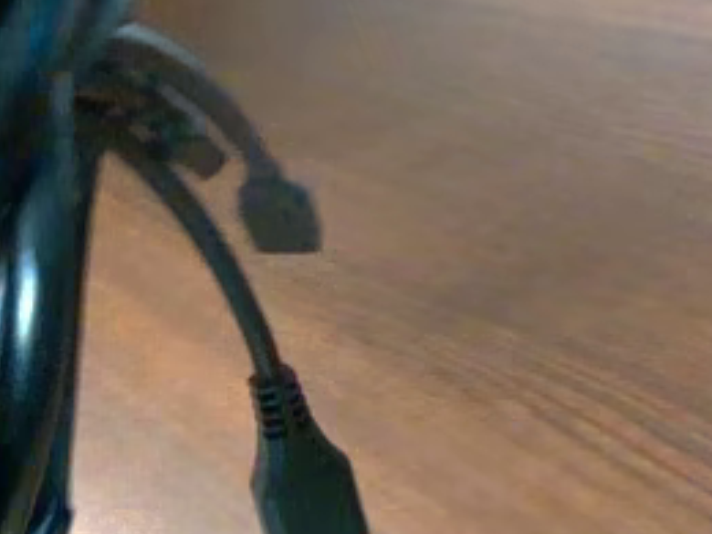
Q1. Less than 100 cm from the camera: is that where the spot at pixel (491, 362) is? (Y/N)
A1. Y.

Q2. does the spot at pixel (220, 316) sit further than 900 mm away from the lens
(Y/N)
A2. N.

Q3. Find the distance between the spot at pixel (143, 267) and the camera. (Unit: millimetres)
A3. Around 615 mm.

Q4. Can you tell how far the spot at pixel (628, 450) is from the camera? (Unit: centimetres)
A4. Around 41 cm.

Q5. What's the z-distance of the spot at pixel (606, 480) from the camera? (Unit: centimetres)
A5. Around 40 cm.

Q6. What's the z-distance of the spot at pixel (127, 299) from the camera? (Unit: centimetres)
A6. Around 60 cm.

